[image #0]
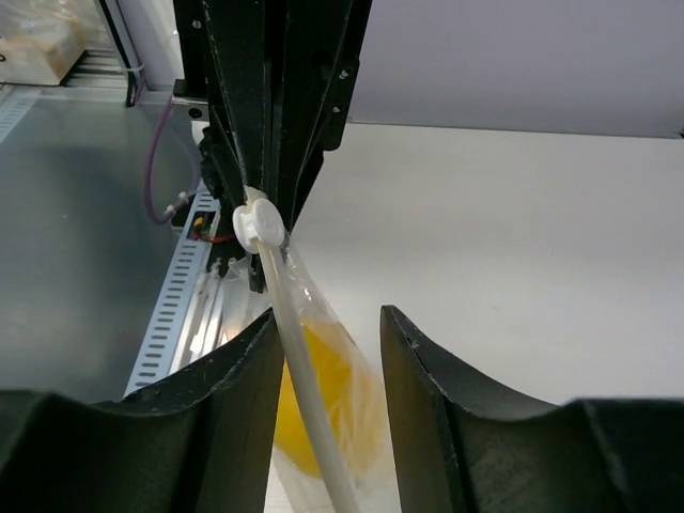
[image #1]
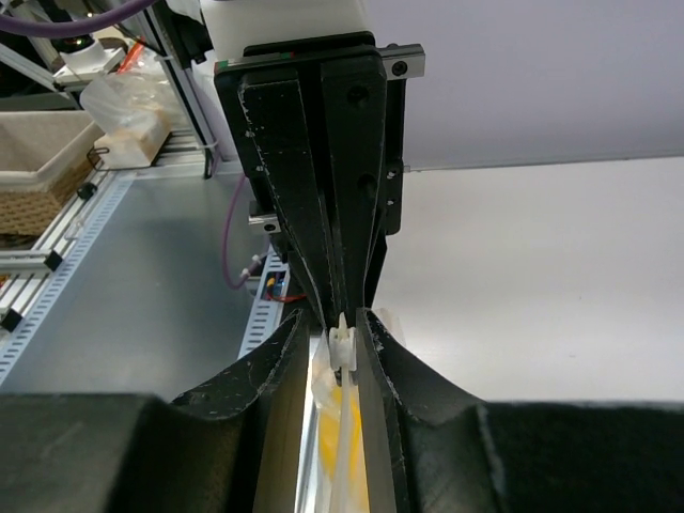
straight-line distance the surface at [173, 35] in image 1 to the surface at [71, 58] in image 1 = 0.97 m
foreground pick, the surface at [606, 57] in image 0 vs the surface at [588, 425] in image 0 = The surface at [588, 425] in image 0
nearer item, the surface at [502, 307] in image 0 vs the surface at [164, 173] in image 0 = The surface at [502, 307] in image 0
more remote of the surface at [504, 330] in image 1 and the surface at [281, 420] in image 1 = The surface at [504, 330] in image 1
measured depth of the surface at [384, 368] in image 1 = 0.09 m
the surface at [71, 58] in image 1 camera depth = 1.16 m
